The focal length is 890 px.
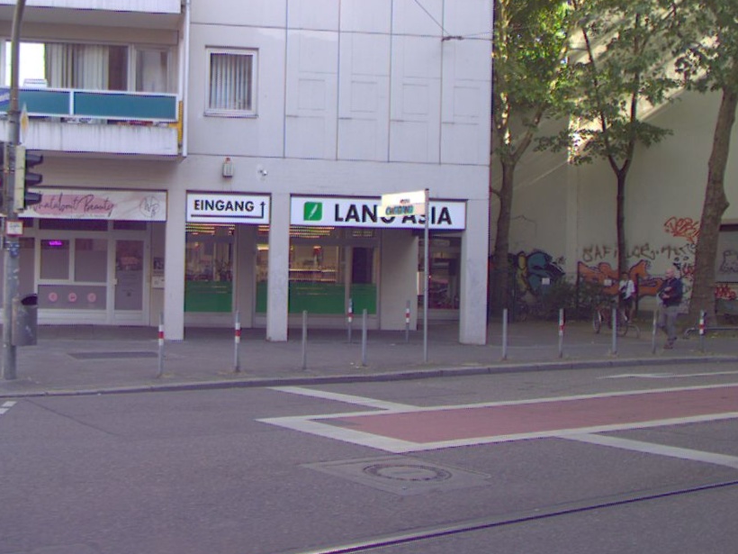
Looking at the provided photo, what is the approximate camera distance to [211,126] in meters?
19.1

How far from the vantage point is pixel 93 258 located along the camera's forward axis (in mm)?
22492

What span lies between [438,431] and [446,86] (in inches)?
517

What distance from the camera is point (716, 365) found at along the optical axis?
18033 millimetres

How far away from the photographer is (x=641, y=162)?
116 ft

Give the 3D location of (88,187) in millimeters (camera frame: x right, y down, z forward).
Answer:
(-5991, -1845, 18294)

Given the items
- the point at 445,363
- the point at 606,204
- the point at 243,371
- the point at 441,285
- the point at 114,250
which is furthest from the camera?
the point at 606,204

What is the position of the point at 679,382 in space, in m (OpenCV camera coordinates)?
(4.56, 1.52, 14.60)

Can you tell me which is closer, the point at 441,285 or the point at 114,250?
the point at 114,250

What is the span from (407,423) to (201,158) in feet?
36.8

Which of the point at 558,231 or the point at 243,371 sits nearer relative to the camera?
the point at 243,371

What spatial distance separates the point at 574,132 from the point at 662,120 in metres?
3.94

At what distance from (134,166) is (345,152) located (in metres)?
4.73

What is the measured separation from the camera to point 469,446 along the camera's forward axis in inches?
322

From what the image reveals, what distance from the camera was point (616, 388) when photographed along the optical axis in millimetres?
13525

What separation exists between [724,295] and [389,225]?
13.2 meters

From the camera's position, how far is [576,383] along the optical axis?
46.8 feet

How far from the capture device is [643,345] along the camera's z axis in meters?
20.8

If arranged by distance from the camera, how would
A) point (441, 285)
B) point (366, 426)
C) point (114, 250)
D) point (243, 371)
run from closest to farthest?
point (366, 426) < point (243, 371) < point (114, 250) < point (441, 285)

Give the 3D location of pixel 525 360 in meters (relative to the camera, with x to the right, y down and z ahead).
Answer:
(2.74, 1.47, 17.13)

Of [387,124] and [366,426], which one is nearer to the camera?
[366,426]

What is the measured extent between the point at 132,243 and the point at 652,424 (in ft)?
61.6

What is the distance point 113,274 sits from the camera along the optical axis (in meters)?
22.7
